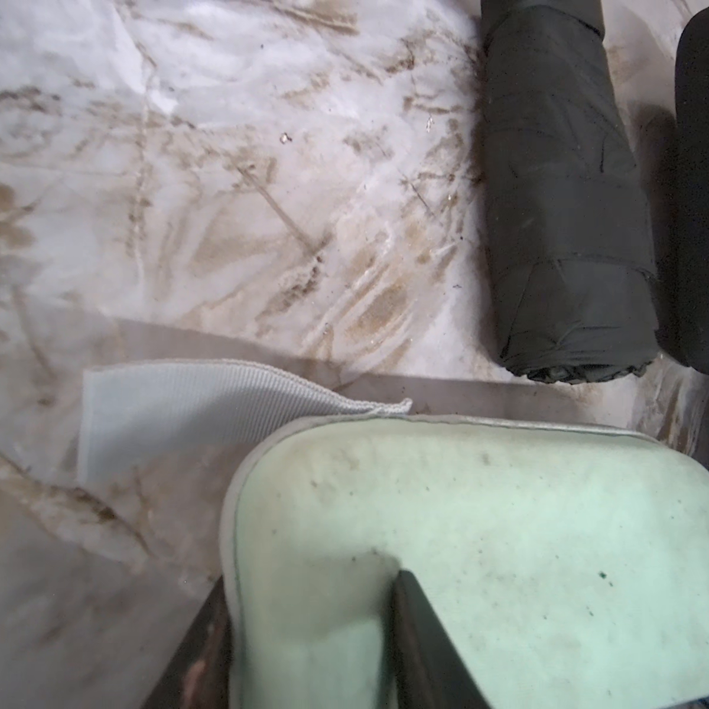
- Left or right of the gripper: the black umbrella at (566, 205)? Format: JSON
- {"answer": "right"}
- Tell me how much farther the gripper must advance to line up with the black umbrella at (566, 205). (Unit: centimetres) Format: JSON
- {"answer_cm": 7.7}
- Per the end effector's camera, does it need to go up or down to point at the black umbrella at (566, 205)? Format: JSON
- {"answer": "up"}
